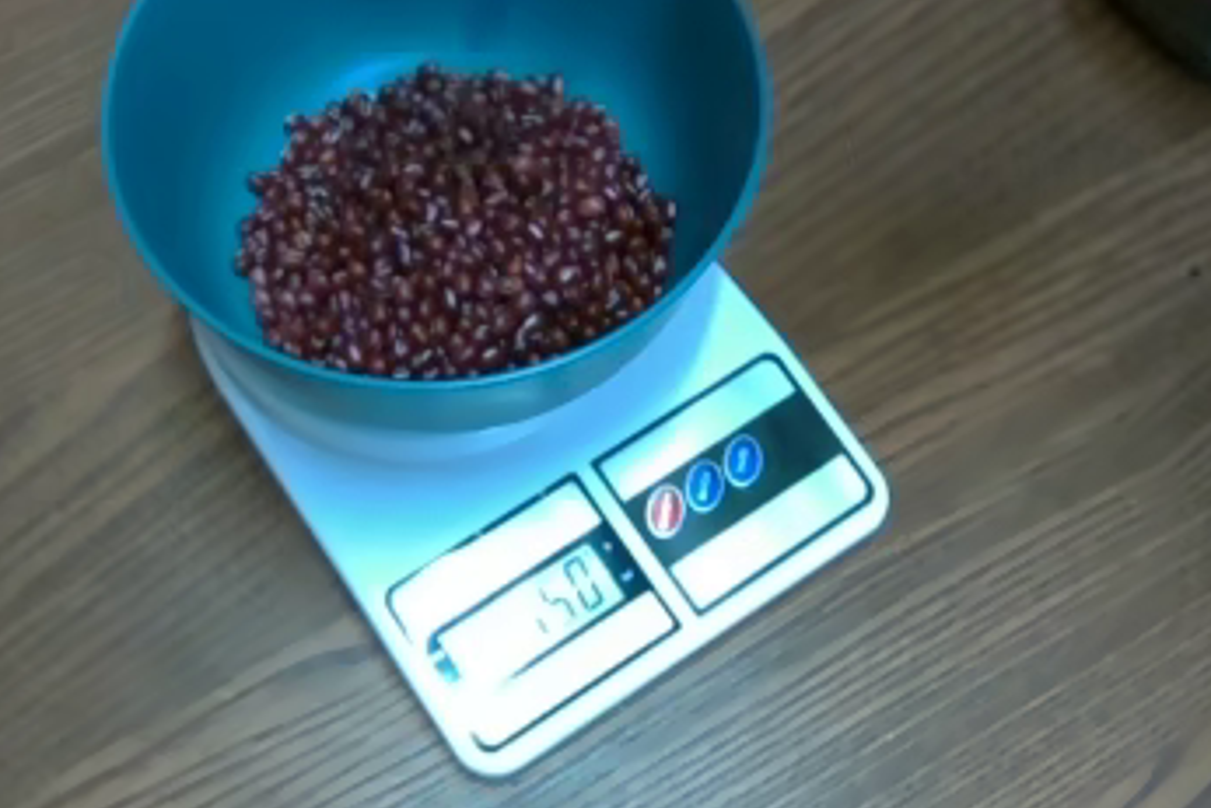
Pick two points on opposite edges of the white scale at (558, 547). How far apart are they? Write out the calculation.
Actual span ~ 15.0 cm
Edges: (336, 563), (741, 293)
Span in pixels = sqrt((741 - 336)**2 + (563 - 293)**2) = 487 px
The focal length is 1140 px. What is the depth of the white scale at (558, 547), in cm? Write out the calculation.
Depth = focal length * actual span / span in pixels = 1140 * 15.0 / 487 = 35.1 cm
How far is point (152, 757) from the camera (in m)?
0.335
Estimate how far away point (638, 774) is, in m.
0.331
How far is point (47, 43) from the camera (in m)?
0.420
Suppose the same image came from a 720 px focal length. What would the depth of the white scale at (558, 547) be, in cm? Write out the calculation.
Depth = focal length * actual span / span in pixels = 720 * 15.0 / 487 = 22.2 cm
